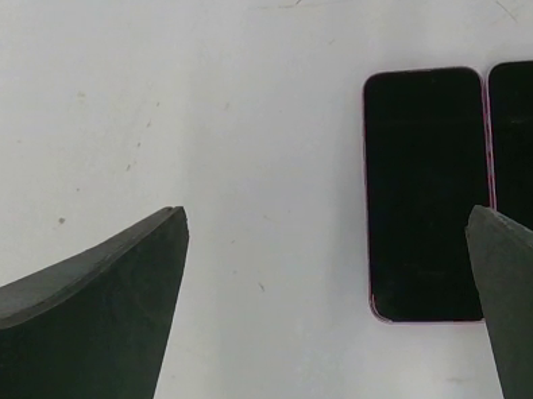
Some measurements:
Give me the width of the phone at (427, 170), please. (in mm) 68 mm.
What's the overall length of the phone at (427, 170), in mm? 144 mm.
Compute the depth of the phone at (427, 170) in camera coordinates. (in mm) 303 mm.
